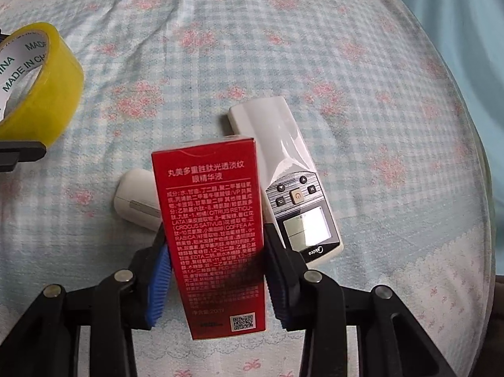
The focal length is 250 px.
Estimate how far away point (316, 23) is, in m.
0.277
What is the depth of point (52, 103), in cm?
11.4
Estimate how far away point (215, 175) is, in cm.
9.3
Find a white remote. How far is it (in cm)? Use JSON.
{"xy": [294, 198], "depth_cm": 19.1}
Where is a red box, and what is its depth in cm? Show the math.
Pixel: (207, 187)
Endpoints: (168, 245), (262, 231)
Size in pixels = √((262 - 168)² + (245 - 231)²) = 95 px
Physical size ≈ 3.9 cm
Distance = focal length · physical size / size in pixels = 250 · 3.9 / 95 = 10.3 cm
